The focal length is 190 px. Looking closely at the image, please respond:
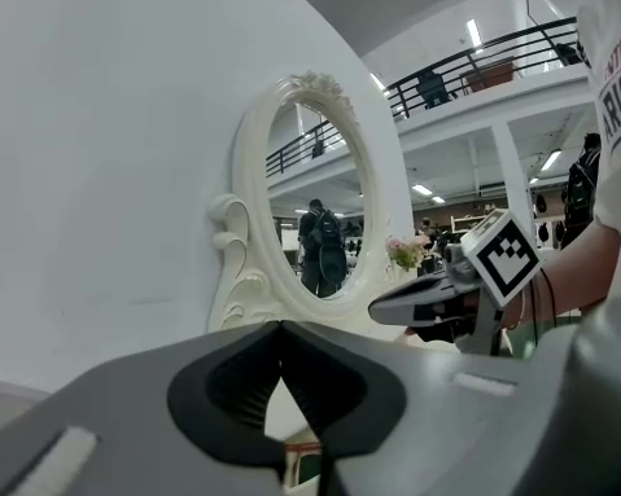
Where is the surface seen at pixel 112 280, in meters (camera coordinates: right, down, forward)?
(-0.281, 0.056, 0.199)

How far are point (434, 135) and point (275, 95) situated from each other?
323.3cm

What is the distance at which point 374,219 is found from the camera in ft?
2.24

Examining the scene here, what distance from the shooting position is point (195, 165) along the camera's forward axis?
11.28 inches

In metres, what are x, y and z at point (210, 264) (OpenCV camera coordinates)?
(-0.170, 0.032, 0.310)

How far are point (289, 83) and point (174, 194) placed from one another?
0.39 meters

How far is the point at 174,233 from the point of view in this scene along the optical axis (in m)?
0.27

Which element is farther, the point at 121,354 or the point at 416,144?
the point at 416,144

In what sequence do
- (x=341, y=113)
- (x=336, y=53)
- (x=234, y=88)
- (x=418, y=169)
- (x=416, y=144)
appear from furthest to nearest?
(x=418, y=169), (x=416, y=144), (x=336, y=53), (x=341, y=113), (x=234, y=88)

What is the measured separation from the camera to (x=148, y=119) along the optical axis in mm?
219

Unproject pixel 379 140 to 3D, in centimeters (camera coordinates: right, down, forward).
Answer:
(34.0, -50.1, 83.7)

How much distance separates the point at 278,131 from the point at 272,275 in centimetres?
32.1

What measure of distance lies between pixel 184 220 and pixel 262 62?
1.565 feet

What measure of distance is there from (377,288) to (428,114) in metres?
3.24

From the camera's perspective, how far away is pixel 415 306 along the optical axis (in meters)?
0.20

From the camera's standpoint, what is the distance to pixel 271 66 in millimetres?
402

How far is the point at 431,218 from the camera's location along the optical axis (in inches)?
232.89

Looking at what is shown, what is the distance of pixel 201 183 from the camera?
0.30m

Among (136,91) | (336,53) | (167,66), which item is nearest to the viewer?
(136,91)

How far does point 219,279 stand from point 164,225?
5.17 inches

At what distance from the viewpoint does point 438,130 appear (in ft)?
7.98

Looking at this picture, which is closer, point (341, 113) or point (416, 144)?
point (341, 113)

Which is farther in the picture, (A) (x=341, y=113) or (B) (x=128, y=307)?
(A) (x=341, y=113)
